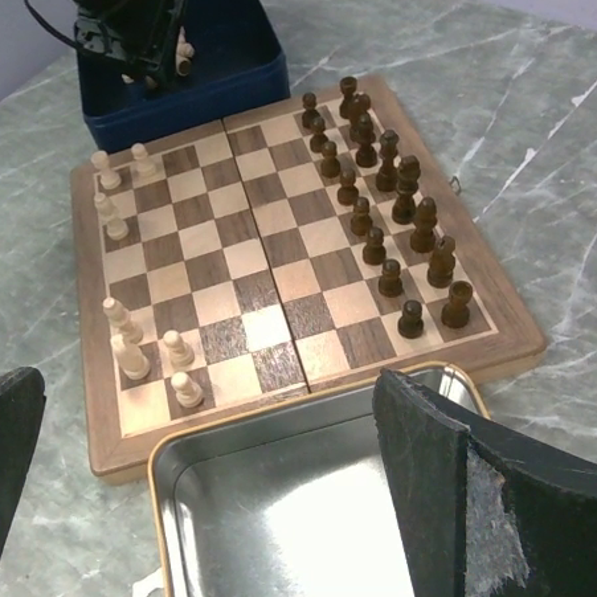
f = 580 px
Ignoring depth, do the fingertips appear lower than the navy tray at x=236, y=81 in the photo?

Yes.

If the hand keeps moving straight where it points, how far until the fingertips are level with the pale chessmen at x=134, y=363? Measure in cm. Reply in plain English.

About 13.2 centimeters, forward only.

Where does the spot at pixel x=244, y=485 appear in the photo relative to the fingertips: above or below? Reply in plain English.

The spot at pixel x=244, y=485 appears below the fingertips in the photo.

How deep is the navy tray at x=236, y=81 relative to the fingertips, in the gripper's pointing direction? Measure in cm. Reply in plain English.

I'd say 38.3 centimeters.

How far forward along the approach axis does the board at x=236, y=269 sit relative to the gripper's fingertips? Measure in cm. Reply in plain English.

Looks like 21.0 centimeters.

